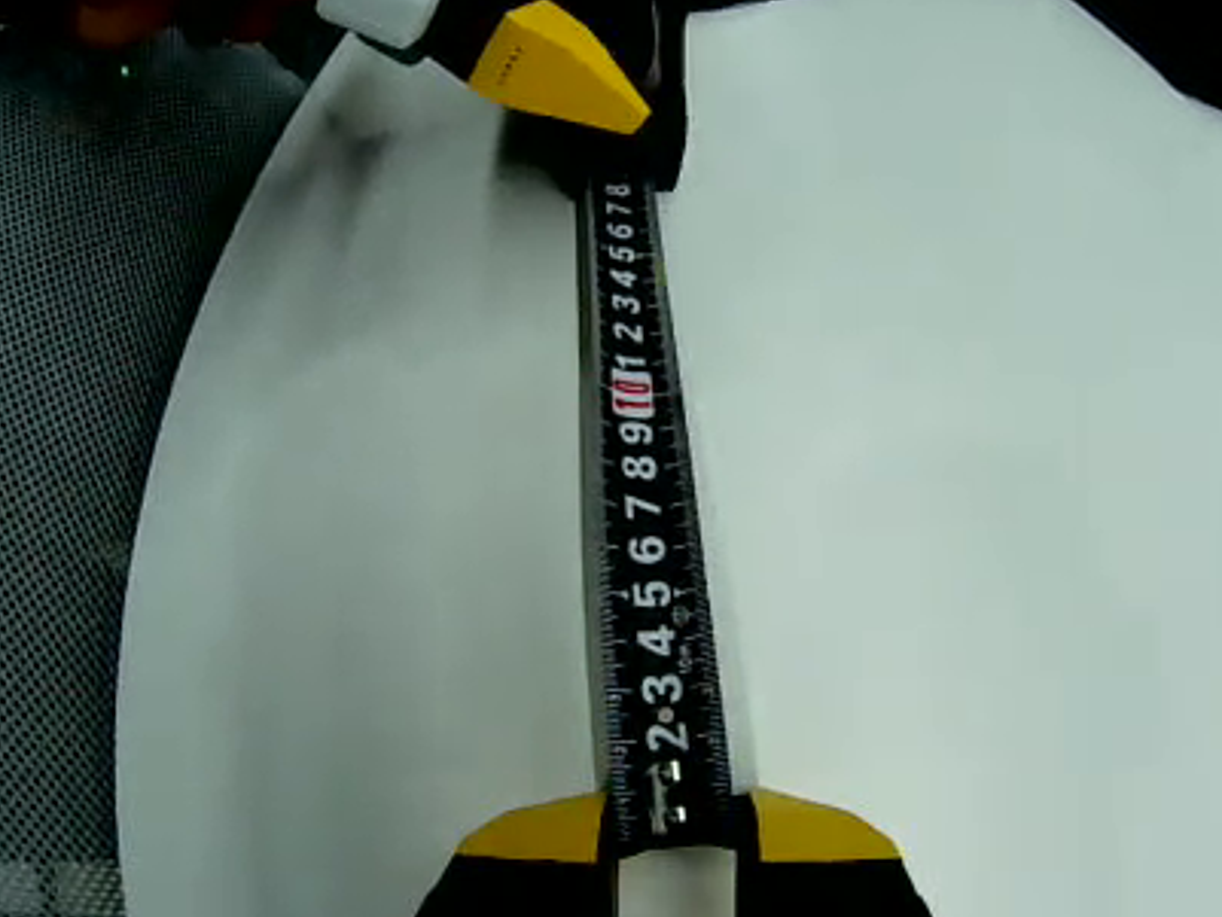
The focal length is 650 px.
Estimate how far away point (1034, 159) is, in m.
0.212
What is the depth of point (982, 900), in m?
0.113
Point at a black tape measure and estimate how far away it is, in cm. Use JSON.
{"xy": [668, 790], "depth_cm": 10.5}
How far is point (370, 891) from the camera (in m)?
0.115
